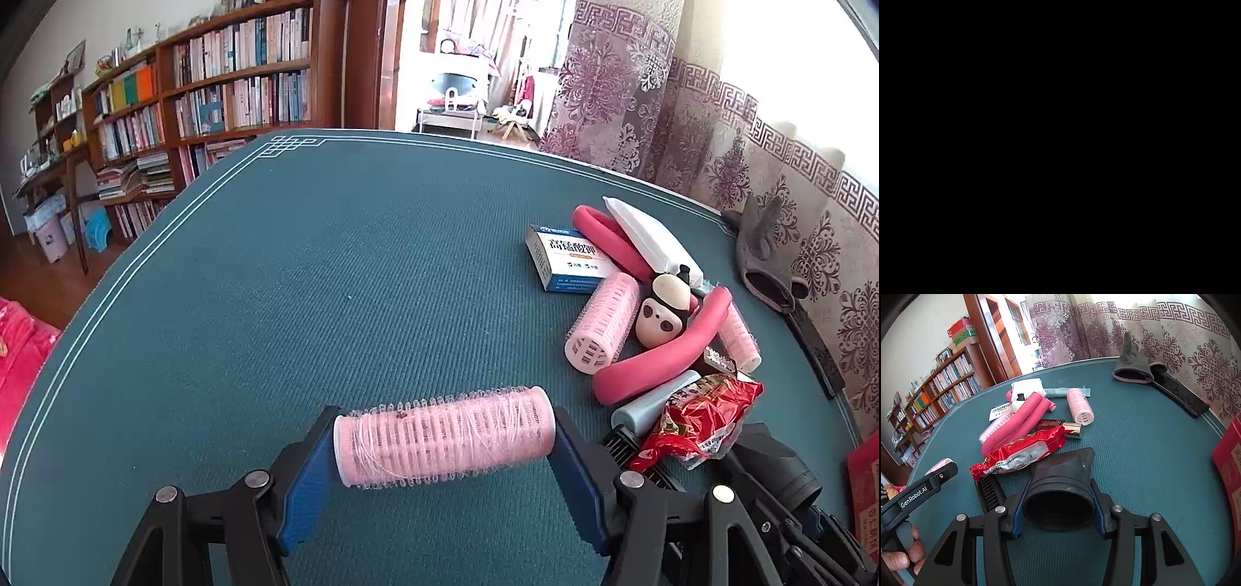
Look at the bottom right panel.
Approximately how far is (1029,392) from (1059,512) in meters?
0.16

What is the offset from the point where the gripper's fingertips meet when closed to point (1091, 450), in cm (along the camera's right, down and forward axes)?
(3.4, -3.3, 1.3)

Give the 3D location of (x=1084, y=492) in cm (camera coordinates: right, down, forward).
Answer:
(1.7, 2.9, 8.5)

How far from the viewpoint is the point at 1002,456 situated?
128 millimetres

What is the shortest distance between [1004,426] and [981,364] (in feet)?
4.45

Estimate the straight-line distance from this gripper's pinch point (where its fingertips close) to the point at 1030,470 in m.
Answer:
0.03

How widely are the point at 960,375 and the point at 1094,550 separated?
158.8 centimetres

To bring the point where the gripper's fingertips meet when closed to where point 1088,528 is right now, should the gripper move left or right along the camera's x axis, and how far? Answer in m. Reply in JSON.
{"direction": "right", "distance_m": 0.024}

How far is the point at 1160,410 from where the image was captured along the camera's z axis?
0.17 metres

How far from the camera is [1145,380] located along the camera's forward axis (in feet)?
0.70

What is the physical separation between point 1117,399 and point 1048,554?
229 millimetres

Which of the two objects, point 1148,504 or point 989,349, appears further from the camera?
point 989,349

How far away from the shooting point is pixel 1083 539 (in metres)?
0.09

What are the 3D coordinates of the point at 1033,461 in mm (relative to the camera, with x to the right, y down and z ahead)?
(-25, 13, 133)

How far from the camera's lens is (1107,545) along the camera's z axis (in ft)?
0.28

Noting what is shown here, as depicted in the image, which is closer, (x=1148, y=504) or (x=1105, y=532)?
(x=1105, y=532)

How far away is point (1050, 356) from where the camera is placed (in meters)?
0.42

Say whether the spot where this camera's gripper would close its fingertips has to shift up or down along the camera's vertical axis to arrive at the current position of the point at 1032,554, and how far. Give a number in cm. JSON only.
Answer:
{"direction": "down", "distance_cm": 5.7}

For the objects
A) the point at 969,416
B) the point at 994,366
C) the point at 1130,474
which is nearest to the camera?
the point at 1130,474

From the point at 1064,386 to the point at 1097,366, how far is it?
14.8 centimetres

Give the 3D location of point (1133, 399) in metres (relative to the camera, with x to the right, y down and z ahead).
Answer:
(0.125, -0.078, 0.195)

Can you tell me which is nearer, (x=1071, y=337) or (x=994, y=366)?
(x=1071, y=337)

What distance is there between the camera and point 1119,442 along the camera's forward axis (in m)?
0.15

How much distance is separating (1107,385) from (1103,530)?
256mm

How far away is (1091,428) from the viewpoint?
0.575 feet

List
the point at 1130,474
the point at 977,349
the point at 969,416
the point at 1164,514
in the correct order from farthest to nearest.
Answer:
the point at 977,349, the point at 969,416, the point at 1130,474, the point at 1164,514

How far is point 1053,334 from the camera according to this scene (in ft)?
1.14
